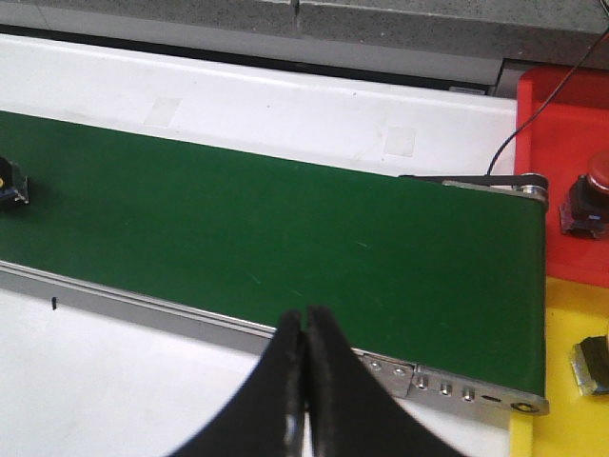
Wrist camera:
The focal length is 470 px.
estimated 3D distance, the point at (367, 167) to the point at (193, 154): 17.6 cm
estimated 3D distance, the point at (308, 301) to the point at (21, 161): 30.0 cm
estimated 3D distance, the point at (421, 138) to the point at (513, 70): 11.6 cm
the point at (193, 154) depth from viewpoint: 41.0 cm
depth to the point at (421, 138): 49.5 cm
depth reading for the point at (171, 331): 39.5 cm
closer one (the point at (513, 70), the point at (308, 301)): the point at (308, 301)
